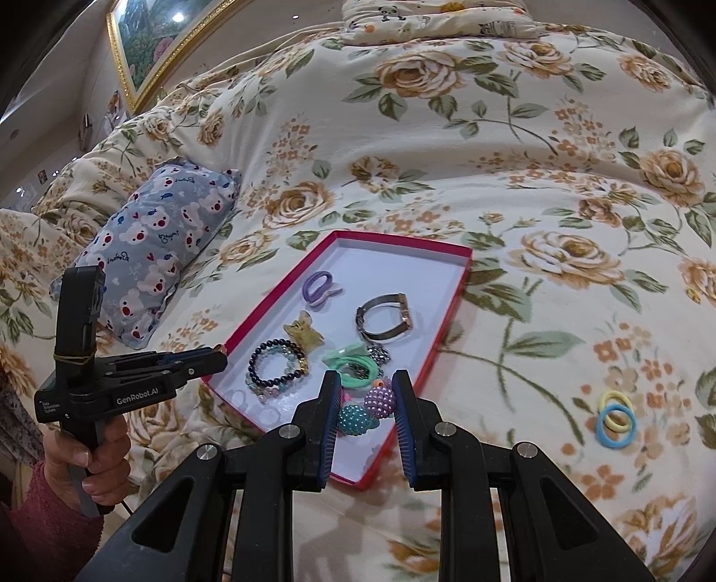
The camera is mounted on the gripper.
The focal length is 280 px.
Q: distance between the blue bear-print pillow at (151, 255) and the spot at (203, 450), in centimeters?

about 62.9 cm

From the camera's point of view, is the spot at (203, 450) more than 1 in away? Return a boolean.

true

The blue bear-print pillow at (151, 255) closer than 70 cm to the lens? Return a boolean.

true

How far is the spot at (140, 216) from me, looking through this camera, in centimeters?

about 48.1 cm

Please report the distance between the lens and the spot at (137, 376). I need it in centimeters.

about 13.6 cm

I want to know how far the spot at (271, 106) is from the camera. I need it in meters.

about 0.513 m

